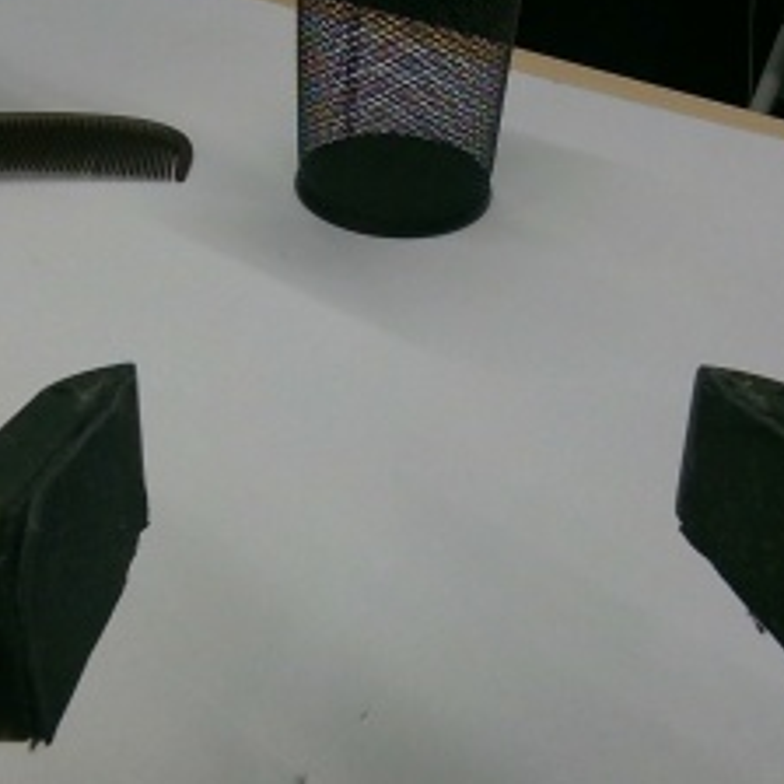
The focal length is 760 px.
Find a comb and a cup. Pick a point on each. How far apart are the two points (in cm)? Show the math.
Comb: at (40, 145), depth ≈ 33.2 cm
Cup: at (411, 5), depth ≈ 24.0 cm
Difference across the image ≈ 15.5 cm
Depth difference = 33.2 − 24.0 = 9.2 cm
Straight-line distance = √(difference across the image² + depth difference²) = √(15.5² + 9.2²) = 18.0 cm
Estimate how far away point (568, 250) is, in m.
0.294
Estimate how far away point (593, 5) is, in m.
1.787
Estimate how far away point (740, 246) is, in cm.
30.0
